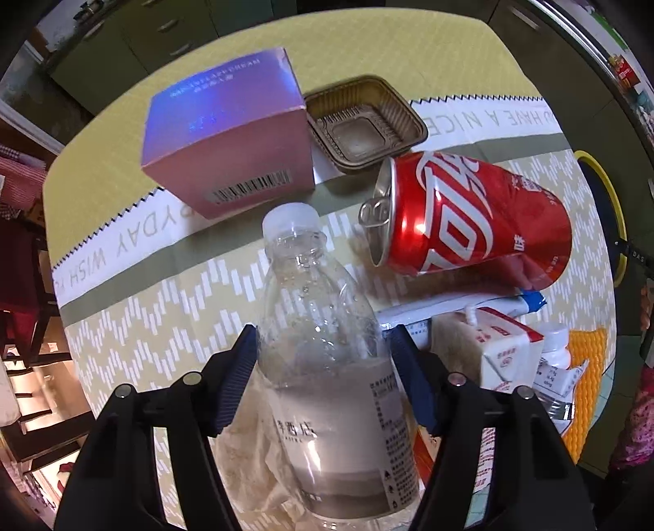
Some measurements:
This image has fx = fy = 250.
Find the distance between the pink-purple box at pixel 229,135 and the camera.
About 85 millimeters

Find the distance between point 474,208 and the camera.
About 88 millimeters

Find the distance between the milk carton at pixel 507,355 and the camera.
About 75 millimeters

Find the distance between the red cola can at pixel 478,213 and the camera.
About 88 millimeters

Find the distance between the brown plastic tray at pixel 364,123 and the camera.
About 158 millimeters

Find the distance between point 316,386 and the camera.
About 84 millimeters

